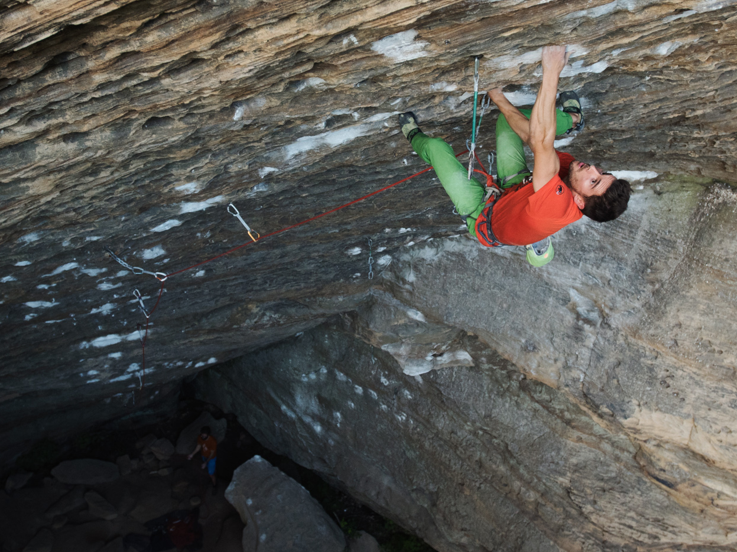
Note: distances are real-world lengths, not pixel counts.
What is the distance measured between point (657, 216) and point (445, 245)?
1.96 m

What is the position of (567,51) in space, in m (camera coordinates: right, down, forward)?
(1.01, -1.14, 3.35)

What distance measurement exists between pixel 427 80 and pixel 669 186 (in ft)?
6.90

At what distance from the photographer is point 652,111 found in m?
4.03

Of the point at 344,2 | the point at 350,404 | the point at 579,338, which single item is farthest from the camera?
the point at 350,404

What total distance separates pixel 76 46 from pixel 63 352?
494 cm

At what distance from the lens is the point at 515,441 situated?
6.55 meters

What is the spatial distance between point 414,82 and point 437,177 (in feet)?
3.31

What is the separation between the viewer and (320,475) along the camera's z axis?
978 cm

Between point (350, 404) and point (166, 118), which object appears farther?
point (350, 404)

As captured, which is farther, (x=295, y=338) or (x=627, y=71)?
(x=295, y=338)

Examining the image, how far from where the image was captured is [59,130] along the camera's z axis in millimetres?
3556

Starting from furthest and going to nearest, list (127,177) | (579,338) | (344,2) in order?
(579,338), (127,177), (344,2)

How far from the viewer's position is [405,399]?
7491mm

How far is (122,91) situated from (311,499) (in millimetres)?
7102

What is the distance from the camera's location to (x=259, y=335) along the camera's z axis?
7927 mm

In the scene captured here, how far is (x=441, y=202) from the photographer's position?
5542 millimetres

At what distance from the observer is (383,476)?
833 cm

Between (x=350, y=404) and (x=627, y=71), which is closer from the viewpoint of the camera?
(x=627, y=71)

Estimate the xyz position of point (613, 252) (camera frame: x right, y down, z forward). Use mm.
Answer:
(1796, -188, 5010)

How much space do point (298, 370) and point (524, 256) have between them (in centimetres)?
406

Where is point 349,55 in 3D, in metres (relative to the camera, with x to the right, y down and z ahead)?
(-0.09, -1.11, 3.30)

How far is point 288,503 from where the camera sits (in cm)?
919
